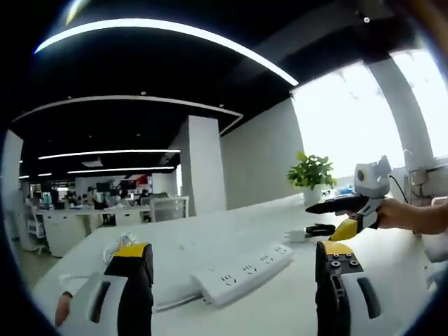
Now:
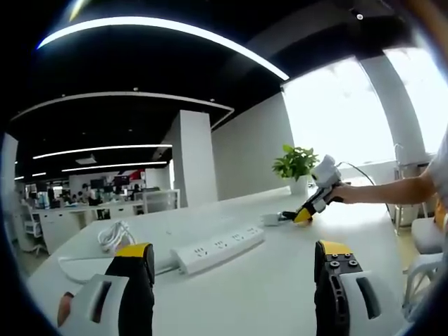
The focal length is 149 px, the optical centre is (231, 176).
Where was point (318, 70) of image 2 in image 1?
[327, 75]
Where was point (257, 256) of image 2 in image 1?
[289, 279]
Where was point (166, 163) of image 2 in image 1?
[173, 168]
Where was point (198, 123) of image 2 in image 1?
[207, 129]
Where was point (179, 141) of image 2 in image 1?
[187, 146]
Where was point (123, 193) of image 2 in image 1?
[129, 197]
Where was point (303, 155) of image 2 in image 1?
[317, 163]
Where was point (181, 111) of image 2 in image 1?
[189, 116]
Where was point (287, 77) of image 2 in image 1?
[296, 83]
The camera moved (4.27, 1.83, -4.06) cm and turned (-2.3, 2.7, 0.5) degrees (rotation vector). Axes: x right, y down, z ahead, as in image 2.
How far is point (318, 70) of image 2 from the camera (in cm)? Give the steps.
Same point in image 1: (327, 75)
Lens distortion: too large to triangulate
Estimated depth ~ 177.3 cm
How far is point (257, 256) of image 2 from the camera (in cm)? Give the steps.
Same point in image 1: (289, 279)
Lens distortion: too large to triangulate
Estimated depth ~ 25.1 cm
